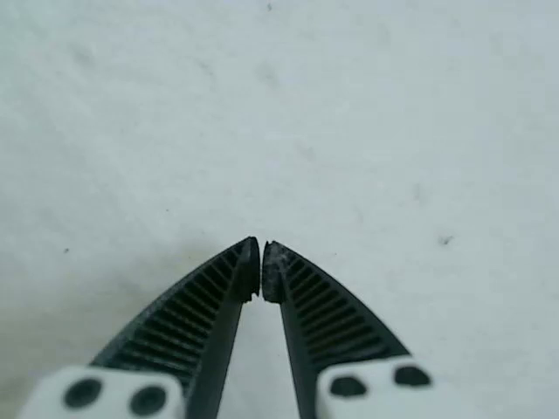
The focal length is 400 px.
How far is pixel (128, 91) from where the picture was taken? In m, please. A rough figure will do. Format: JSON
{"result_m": 0.15}
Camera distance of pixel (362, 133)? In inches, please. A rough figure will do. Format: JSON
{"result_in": 7}
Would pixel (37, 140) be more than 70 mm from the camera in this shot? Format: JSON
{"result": true}
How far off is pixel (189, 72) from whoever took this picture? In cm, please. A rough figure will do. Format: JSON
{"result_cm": 15}
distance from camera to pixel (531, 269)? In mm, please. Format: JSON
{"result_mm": 182}
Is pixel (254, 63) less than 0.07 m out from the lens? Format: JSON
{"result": false}
